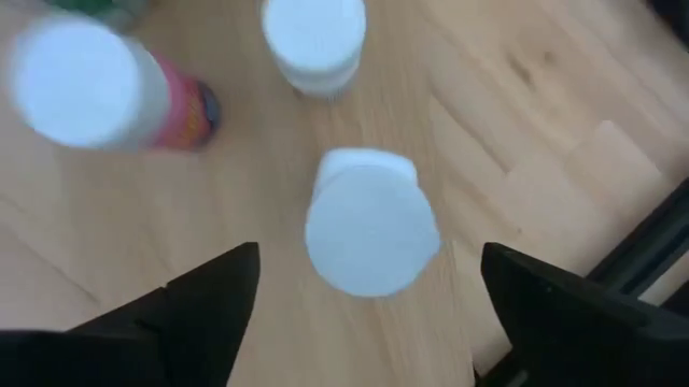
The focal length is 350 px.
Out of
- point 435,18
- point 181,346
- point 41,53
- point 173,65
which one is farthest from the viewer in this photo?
point 435,18

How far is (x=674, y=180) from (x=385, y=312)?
8.63 inches

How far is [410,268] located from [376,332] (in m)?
0.106

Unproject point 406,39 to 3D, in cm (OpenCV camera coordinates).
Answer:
(3.3, -8.1, 17.9)

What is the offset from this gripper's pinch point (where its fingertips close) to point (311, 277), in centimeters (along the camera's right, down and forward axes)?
(-2.7, 2.6, 8.1)

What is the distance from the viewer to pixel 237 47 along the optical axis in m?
0.177

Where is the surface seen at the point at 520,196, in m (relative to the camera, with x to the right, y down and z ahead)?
(0.119, 0.000, 0.233)

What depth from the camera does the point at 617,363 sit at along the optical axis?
2.41 inches

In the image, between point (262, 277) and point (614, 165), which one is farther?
point (614, 165)

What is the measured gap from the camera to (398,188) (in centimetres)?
10.2

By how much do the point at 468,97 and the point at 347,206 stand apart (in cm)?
16.0

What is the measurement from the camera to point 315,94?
15.3cm

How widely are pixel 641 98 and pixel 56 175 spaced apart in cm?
38.7

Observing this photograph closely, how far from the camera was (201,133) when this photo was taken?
6.32 inches

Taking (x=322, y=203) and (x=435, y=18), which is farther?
(x=435, y=18)

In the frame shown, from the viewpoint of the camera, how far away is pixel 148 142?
0.395 feet

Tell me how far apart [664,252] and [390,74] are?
21.5 cm

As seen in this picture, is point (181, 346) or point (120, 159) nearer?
point (181, 346)

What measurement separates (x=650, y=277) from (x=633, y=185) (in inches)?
2.42

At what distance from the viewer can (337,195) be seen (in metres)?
0.102

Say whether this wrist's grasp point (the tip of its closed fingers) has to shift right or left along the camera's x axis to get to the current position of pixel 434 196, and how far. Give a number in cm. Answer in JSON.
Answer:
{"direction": "right", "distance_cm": 3.9}

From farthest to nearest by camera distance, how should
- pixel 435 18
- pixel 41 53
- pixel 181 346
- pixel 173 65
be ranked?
pixel 435 18 > pixel 173 65 > pixel 41 53 > pixel 181 346

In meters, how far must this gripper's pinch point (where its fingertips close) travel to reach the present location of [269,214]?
0.092

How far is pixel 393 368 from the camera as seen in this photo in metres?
0.197

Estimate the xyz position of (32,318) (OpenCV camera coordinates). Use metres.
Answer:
(-0.210, 0.083, 0.235)

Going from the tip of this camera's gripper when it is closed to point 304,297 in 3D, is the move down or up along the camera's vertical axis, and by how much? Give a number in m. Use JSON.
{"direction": "down", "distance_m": 0.037}

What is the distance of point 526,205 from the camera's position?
0.233 m
